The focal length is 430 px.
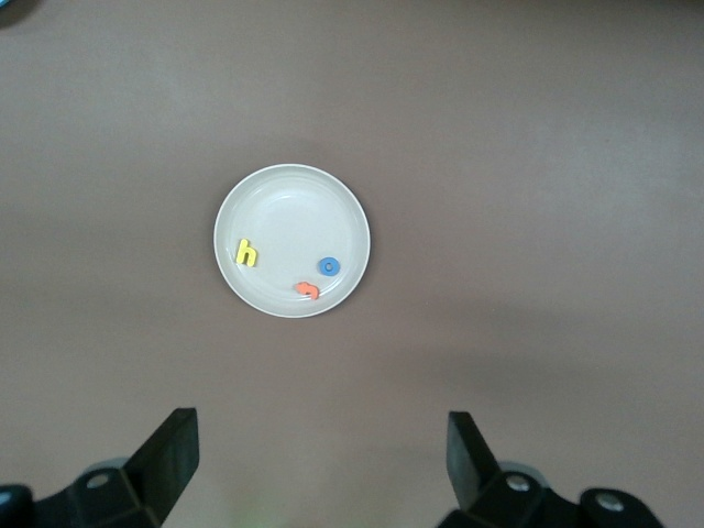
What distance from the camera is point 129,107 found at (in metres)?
0.534

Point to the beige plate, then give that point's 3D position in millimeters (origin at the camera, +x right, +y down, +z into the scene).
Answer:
(289, 204), at (-84, -80, 553)

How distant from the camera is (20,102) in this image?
1.744 feet

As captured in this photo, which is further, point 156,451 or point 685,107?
point 685,107

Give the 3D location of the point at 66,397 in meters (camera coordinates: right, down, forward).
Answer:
(-0.415, 0.190, 0.607)

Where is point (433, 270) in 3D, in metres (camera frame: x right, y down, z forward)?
(0.107, 0.006, 0.578)

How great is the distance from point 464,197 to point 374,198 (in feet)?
0.390

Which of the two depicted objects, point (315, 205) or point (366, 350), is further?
point (366, 350)

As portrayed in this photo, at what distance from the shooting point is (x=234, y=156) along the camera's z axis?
0.547 metres

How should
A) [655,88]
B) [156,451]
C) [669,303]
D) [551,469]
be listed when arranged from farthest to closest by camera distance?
[551,469], [669,303], [655,88], [156,451]

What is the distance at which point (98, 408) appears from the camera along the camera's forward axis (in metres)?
0.610

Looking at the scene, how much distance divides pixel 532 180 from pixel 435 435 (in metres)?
0.384

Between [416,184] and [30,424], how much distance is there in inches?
25.56

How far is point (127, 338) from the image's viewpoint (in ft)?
1.940

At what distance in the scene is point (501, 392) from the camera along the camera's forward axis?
61.1cm

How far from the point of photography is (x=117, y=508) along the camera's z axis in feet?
0.313

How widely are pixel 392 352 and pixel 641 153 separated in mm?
423

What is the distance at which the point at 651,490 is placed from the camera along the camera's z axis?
641 millimetres
